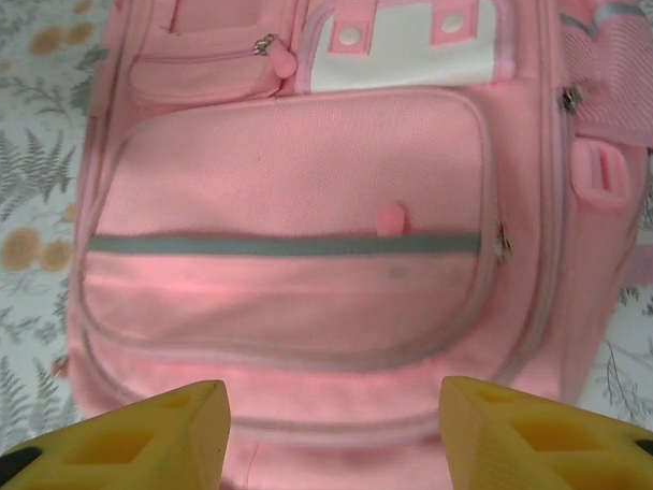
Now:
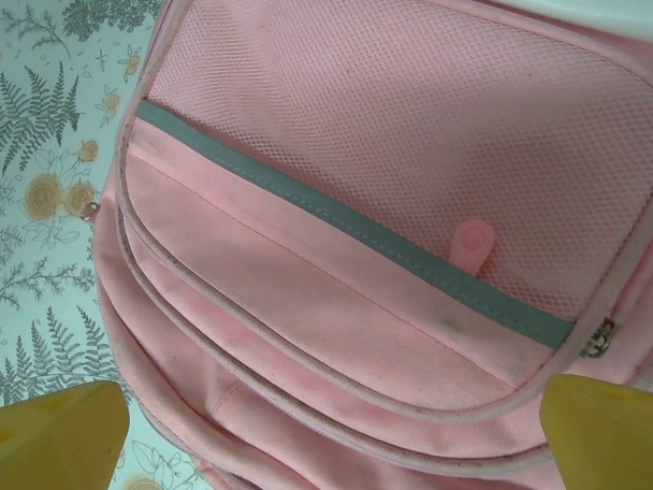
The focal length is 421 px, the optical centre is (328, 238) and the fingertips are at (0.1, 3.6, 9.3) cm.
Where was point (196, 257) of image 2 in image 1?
[167, 332]
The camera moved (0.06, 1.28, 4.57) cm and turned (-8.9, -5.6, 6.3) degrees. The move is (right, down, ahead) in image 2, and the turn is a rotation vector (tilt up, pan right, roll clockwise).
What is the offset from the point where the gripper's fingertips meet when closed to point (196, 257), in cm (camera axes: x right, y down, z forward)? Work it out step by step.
Same point in image 1: (167, 332)
Lens distortion: small
Without the rotation = (167, 332) rotated by (8.9, 5.6, -6.3) degrees = (223, 277)
Shift in x = 223 − 196 = 27 px
Pixels from centre = 223 − 328 = -105 px
Depth = (focal length × move right − pixels from centre × move ahead) ÷ shift = (421 × 0.06 − (-105) × 4.57) ÷ 27 = (25.26 − (-479.85)) ÷ 27 = 505.11 ÷ 27 = 18.7 cm
Right of the camera = (x − centre x) × depth ÷ focal length = (196 − 328) × 18.7 ÷ 421 = -5.9 cm
Down from the camera = (y − centre y) × depth ÷ focal length = (257 − 238) × 18.7 ÷ 421 = 0.8 cm
From the fingertips = (right, down, depth) − fingertips = (-5.9, 0.8, 18.7) − (0.1, 3.6, 9.3) = (-6.0, -2.8, 9.4) cm
Is that point where the fingertips would close? no
